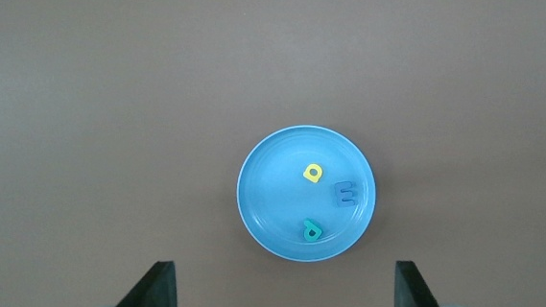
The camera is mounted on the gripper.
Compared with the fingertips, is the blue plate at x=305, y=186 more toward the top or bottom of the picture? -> top
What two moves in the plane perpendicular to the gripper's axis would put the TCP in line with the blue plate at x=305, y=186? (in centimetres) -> right: 0.3cm, down: 5.6cm
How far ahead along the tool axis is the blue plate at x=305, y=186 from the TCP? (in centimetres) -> around 38.0cm
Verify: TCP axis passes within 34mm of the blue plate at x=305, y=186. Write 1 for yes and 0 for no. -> 0
